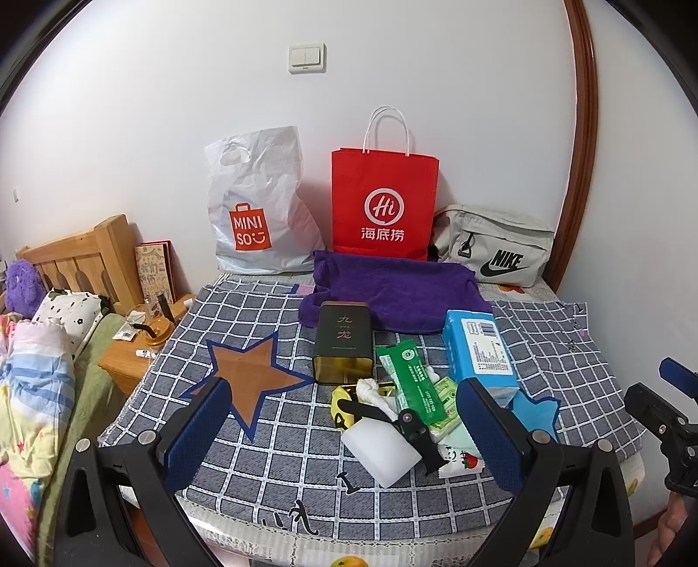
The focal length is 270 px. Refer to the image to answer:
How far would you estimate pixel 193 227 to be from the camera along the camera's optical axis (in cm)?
70.9

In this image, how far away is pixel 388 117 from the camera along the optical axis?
1.733 ft

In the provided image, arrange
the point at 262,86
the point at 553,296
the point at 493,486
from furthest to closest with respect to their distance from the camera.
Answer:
the point at 553,296, the point at 262,86, the point at 493,486

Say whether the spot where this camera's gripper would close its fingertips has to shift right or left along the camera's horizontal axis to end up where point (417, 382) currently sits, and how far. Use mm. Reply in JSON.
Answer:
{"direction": "right", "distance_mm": 89}

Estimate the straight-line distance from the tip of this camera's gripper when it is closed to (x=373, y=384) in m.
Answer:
0.213

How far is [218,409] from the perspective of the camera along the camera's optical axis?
0.304ft

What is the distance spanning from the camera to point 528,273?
57.9cm

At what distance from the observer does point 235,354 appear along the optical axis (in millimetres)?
403

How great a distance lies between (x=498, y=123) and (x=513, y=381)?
2.082 ft

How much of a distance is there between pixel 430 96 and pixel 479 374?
62.1 cm

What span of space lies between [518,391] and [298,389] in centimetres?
34.5

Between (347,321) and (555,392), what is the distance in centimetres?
37.4

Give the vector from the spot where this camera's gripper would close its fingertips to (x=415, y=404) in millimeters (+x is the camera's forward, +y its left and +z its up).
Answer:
(157, -82, -82)

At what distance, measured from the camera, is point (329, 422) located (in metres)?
0.318

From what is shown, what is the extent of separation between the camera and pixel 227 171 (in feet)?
1.427

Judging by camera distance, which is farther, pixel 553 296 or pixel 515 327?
pixel 553 296

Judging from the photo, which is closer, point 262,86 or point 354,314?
point 354,314

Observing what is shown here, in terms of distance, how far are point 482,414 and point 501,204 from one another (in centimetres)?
74.6

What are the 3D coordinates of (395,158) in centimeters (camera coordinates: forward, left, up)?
(48.5, -10.4, 29.6)

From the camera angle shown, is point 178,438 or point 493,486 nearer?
point 178,438

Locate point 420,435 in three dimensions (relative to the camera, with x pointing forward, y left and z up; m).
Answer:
(0.262, -0.084, -0.146)

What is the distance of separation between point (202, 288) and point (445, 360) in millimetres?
497

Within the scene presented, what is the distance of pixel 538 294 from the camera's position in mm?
587

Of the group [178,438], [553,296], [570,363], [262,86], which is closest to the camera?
[178,438]

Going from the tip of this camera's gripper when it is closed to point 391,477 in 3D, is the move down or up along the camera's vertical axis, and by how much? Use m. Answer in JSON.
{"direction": "down", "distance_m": 0.145}

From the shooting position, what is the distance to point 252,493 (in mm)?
229

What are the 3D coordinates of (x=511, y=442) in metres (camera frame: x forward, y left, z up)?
(0.063, -0.051, -0.043)
